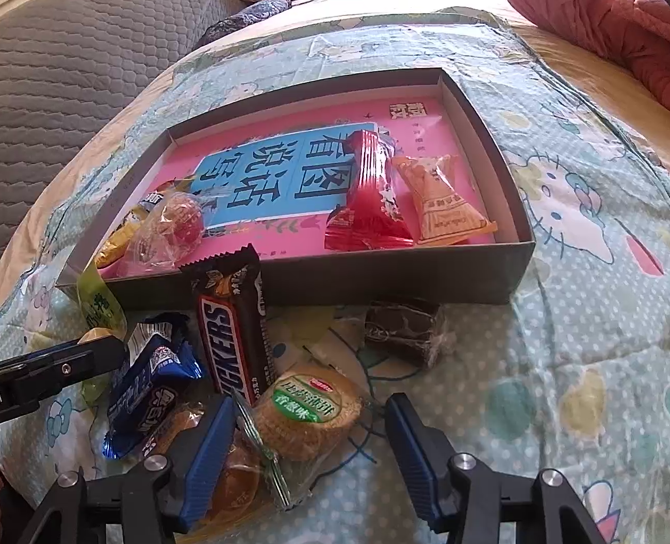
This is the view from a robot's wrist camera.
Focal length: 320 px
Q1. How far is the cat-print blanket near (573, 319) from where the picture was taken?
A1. 114 millimeters.

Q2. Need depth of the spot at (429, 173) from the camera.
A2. 146 millimeters.

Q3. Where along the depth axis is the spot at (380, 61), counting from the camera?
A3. 347 millimeters.

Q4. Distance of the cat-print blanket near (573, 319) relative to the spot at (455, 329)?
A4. 60 millimeters.

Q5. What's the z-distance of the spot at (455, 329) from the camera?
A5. 129 millimeters.

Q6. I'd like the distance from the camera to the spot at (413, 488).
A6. 69 millimeters.

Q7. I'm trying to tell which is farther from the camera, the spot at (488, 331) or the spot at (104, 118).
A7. The spot at (104, 118).

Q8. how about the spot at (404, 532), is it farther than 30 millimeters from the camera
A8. Yes.

